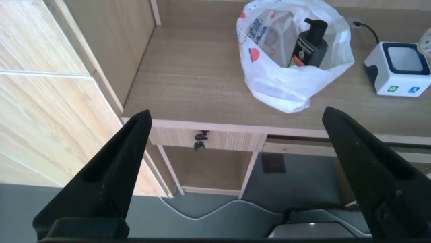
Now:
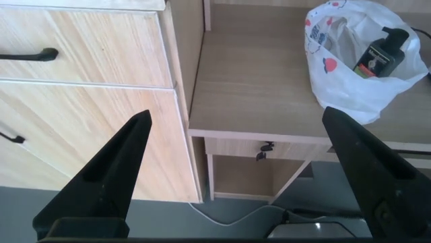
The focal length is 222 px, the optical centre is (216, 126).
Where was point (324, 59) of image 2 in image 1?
[250, 49]
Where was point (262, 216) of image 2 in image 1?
[232, 210]
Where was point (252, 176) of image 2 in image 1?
[220, 171]
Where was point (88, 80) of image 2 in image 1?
[8, 68]
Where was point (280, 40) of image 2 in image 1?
[228, 34]
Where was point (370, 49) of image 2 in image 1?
[298, 40]
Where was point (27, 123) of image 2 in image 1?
out of view
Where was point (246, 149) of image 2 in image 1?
[187, 139]
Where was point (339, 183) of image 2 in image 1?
[310, 178]
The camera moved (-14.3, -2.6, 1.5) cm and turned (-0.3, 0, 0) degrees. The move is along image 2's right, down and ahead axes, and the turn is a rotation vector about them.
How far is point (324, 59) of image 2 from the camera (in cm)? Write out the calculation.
Match in image 1: (250, 49)
Lens distortion: small
With the camera's turn undone = (250, 49) rotated by (0.3, 0, 0) degrees = (250, 48)
Disparity in x = 250 - 324 = -74 px
Pixels from centre = 250 - 216 = 34 px
Depth = (focal length · move right - pixels from centre · move ahead) / disparity = (222 · (-14.3) - 34 · 1.5) / (-74) = (-3174.6 - 51) / (-74) = -3225.6 / (-74) = 43.6 cm
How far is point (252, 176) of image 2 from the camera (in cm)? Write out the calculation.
Match in image 1: (220, 171)
Lens distortion: small
With the camera's turn undone = (220, 171) rotated by (0.3, 0, 0) degrees = (220, 170)
Disparity in x = 220 - 252 = -32 px
Pixels from centre = 220 - 216 = 4 px
Depth = (focal length · move right - pixels from centre · move ahead) / disparity = (222 · (-14.3) - 4 · 1.5) / (-32) = (-3174.6 - 6) / (-32) = -3180.6 / (-32) = 99.4 cm
